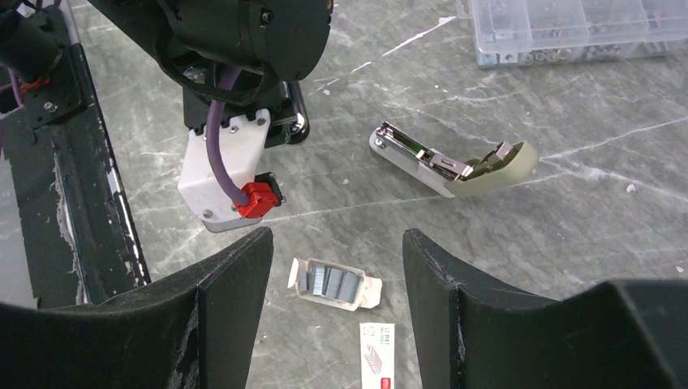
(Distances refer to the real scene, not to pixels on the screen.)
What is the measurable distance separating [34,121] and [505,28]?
56.3cm

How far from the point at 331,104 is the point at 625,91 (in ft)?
0.995

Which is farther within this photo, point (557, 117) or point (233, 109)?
point (557, 117)

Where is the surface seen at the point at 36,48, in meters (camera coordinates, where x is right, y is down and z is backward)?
(-0.389, -0.180, -0.433)

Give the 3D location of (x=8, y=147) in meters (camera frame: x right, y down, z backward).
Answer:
(-0.424, -0.057, -0.433)

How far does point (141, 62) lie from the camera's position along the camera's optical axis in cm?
45.5

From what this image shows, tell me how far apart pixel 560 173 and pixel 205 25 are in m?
0.327

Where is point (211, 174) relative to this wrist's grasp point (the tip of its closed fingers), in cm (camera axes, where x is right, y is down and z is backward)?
(-8.0, -3.0, -6.7)

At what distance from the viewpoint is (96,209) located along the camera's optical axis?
391mm

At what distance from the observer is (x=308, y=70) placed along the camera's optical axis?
6.69 inches

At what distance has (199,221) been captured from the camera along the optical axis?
14.61 inches

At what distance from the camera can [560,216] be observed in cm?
32.3

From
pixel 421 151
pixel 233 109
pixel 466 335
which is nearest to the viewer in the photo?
pixel 466 335

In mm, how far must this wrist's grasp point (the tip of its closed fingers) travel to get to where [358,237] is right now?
195

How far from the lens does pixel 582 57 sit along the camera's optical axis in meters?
0.363

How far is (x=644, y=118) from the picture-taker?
0.341m

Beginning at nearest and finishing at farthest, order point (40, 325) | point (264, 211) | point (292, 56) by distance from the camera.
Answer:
point (40, 325) → point (292, 56) → point (264, 211)

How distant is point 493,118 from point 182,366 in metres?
0.362

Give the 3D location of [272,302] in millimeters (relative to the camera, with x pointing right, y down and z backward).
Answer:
(-74, 104, -333)

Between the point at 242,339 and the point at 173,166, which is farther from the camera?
the point at 173,166

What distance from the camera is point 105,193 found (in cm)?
39.6

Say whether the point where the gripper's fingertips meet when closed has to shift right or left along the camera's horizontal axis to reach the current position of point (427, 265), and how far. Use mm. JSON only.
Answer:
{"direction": "right", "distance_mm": 28}

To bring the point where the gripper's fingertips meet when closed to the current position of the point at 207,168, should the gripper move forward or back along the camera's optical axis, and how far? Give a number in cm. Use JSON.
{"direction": "forward", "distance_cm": 7.1}

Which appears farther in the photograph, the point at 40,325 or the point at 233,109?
the point at 233,109

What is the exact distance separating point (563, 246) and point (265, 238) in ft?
0.935

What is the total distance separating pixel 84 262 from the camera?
36.9cm

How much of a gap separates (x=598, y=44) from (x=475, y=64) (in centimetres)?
11.3
